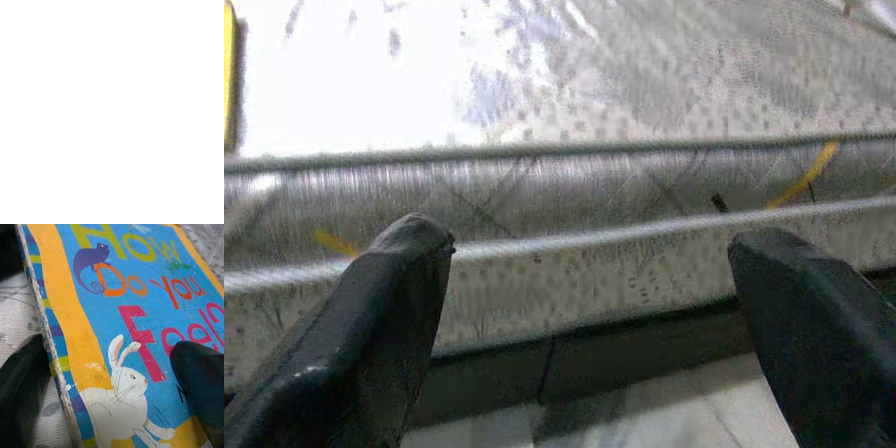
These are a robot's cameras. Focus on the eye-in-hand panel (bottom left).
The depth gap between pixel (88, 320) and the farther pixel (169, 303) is 40 millimeters.
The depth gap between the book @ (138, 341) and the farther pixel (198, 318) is 37 millimeters.
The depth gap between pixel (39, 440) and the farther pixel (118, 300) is 34 millimeters.
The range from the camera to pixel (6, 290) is 101 millimeters.
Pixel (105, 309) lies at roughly 99 millimeters from the camera.
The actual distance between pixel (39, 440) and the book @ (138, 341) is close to 64 millimeters.
